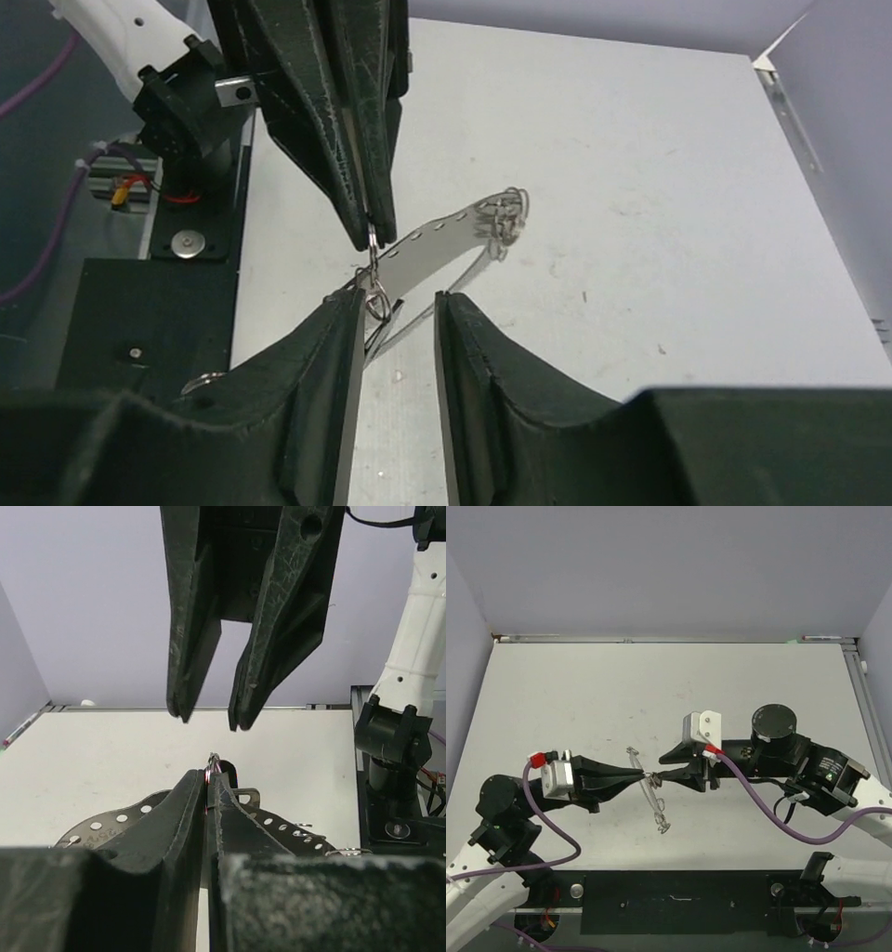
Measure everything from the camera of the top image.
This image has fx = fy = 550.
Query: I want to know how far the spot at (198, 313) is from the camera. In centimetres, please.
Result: 47 cm.
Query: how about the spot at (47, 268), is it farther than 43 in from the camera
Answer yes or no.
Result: No.
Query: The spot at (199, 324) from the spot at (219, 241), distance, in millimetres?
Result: 82 mm.
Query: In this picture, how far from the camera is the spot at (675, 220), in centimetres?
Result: 66 cm.
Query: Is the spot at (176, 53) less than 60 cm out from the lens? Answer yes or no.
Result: Yes.
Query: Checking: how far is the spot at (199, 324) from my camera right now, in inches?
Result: 18 in.
